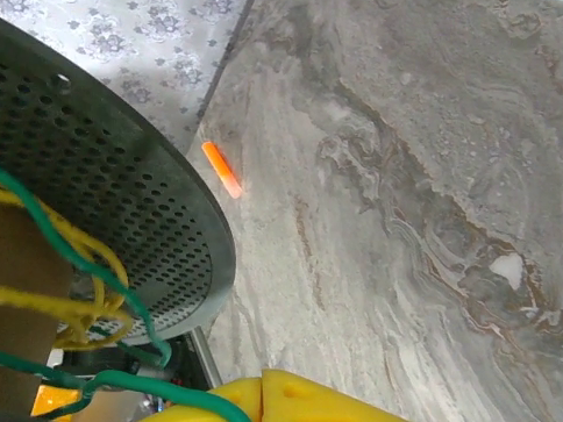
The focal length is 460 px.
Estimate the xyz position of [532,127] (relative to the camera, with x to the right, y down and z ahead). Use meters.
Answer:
(0.153, -0.051, 0.286)

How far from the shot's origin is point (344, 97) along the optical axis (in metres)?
0.438

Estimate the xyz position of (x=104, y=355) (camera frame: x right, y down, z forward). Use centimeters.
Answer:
(-19.0, 15.4, 47.2)

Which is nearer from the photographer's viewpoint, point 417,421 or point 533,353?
point 533,353

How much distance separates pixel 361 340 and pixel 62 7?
58.0 cm

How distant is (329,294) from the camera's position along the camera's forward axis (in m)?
0.395

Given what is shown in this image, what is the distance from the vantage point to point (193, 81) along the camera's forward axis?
0.735 meters

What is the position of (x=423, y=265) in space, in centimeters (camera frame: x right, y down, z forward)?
(10.0, 3.9, 32.5)

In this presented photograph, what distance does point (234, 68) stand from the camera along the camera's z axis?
2.151 ft

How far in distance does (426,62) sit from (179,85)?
0.465 m

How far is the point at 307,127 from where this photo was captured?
47.6cm

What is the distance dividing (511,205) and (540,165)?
0.028 meters

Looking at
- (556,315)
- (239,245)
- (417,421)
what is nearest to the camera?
(556,315)

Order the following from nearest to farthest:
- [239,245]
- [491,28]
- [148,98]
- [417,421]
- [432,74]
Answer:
[417,421] → [491,28] → [432,74] → [239,245] → [148,98]

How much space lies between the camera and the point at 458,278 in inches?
11.86

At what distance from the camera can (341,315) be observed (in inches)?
14.86

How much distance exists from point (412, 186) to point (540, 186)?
0.093 m

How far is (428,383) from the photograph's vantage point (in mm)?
301

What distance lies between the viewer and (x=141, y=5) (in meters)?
0.647

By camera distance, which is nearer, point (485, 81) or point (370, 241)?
point (485, 81)

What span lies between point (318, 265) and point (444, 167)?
14.4 centimetres

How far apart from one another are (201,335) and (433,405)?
331mm

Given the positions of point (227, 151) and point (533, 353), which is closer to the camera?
point (533, 353)
